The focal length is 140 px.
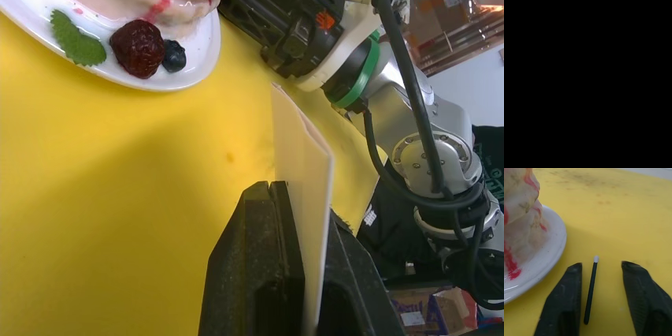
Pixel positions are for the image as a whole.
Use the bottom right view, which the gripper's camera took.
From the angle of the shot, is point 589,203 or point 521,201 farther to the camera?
point 589,203

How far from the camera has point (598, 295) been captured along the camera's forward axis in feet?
0.303

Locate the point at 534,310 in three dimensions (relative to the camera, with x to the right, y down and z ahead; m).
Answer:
(-0.032, 0.035, 0.084)

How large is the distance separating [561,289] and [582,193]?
6.63 inches

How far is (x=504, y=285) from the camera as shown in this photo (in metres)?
0.079

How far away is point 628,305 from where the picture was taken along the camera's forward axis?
88mm

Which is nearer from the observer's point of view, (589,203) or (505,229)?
(505,229)

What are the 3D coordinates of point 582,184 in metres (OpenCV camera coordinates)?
(-0.009, -0.108, 0.226)

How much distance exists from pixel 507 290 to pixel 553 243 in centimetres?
4.2

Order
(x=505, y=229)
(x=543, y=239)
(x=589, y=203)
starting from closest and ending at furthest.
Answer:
(x=505, y=229), (x=543, y=239), (x=589, y=203)

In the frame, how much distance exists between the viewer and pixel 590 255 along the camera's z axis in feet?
0.385

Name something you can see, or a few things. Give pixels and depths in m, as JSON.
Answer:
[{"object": "plate", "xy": [552, 243], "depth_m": 0.102}, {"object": "single match", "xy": [591, 288], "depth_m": 0.095}]

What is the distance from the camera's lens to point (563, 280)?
0.262 feet

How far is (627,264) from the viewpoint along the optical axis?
0.098m

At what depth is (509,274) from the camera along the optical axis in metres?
0.081

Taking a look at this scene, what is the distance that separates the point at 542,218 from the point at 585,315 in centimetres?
7.4

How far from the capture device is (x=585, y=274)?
10.4cm

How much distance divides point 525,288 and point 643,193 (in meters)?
0.219
